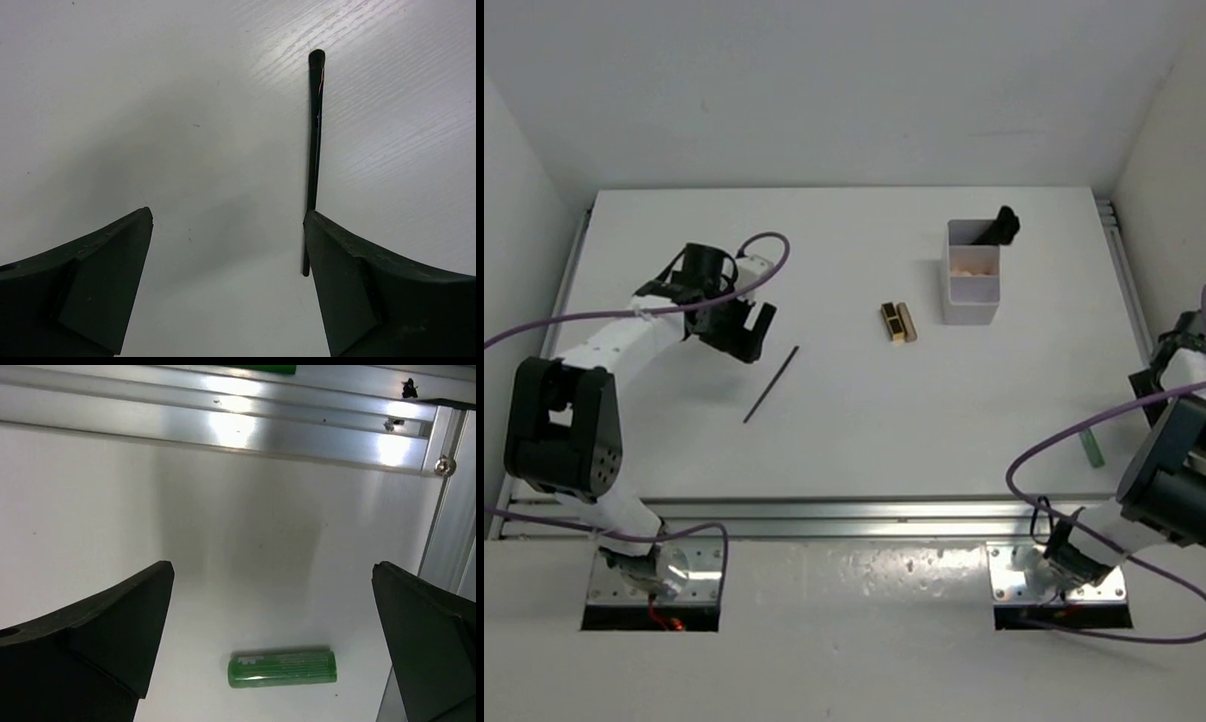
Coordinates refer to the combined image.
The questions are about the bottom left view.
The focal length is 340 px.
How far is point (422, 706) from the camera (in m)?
0.10
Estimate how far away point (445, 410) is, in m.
0.19
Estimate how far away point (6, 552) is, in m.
0.19
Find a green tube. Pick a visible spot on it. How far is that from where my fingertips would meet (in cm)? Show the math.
Where the fingertips would meet: at (271, 569), depth ≈ 14.9 cm
Green tube: at (281, 669), depth ≈ 21.5 cm
Ahead = object depth − fingertip depth = 21.5 − 14.9 = 6.6 cm
Right of the fingertips ≈ 0.5 cm
Down from the fingertips ≈ 7.4 cm
Distance = √(ahead² + right² + down²) = √(6.6² + 0.5² + 7.4²) = 9.9 cm
